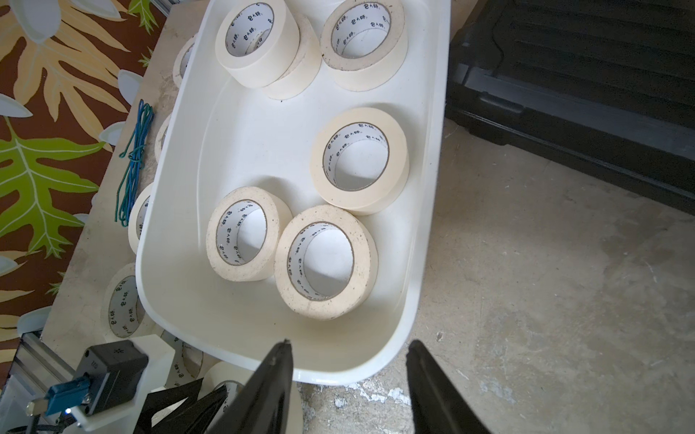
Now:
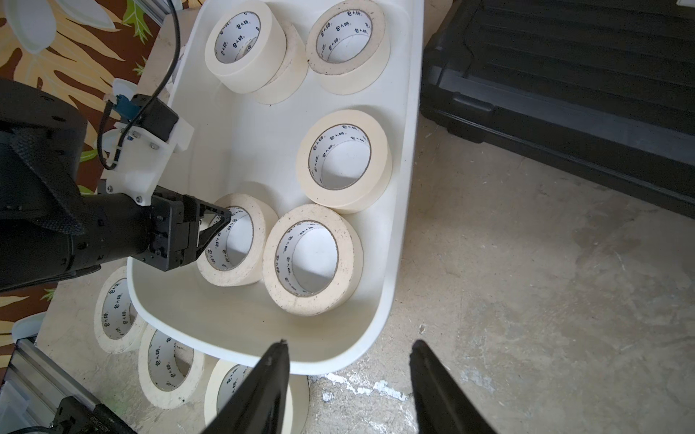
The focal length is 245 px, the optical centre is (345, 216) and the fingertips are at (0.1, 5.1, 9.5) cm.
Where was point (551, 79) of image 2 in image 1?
[588, 80]
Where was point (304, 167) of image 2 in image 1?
[318, 166]
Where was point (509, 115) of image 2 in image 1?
[541, 118]
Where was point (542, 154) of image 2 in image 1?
[570, 158]
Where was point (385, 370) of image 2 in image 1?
[400, 377]
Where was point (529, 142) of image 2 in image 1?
[557, 145]
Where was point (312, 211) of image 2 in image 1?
[326, 212]
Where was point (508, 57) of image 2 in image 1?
[541, 55]
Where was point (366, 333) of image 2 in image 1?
[389, 343]
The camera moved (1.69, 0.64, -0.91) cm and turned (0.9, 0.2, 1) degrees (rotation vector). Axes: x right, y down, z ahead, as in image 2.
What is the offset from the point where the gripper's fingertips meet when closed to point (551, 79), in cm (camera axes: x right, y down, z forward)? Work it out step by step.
Match in image 1: (588, 80)
Lens distortion: small
With the camera's turn undone = (588, 80) rotated by (-0.9, -0.2, -1) degrees = (582, 81)
Parallax in x = 582 − 551 = 31 px
Pixels from centre = 582 − 345 = 237 px
Depth = (focal length × move right − pixels from centre × move ahead) / parallax = (245 × 1.69 − 237 × (-0.91)) / 31 = (414.05 − (-215.67)) / 31 = 629.72 / 31 = 20.3 cm
Right of the camera ≈ 17.2 cm
Down from the camera ≈ -10.7 cm
From the fingertips = (right, down, depth) − fingertips = (17.2, -10.7, 20.3) − (0.1, 5.1, 9.5) = (17.1, -15.8, 10.8) cm
If I closed now, would that point be between the fingertips? no
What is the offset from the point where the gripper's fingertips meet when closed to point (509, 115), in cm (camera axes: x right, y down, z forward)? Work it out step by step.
Match in image 1: (541, 118)
Lens distortion: small
With the camera's turn undone = (541, 118) rotated by (-0.9, -0.2, -1) degrees = (537, 119)
Parallax in x = 537 − 509 = 28 px
Pixels from centre = 537 − 345 = 192 px
Depth = (focal length × move right − pixels from centre × move ahead) / parallax = (245 × 1.69 − 192 × (-0.91)) / 28 = (414.05 − (-174.72)) / 28 = 588.77 / 28 = 21.0 cm
Right of the camera ≈ 14.1 cm
Down from the camera ≈ -8.1 cm
From the fingertips = (right, down, depth) − fingertips = (14.1, -8.1, 21.0) − (0.1, 5.1, 9.5) = (14.0, -13.2, 11.5) cm
If I closed now, would that point be between the fingertips? no
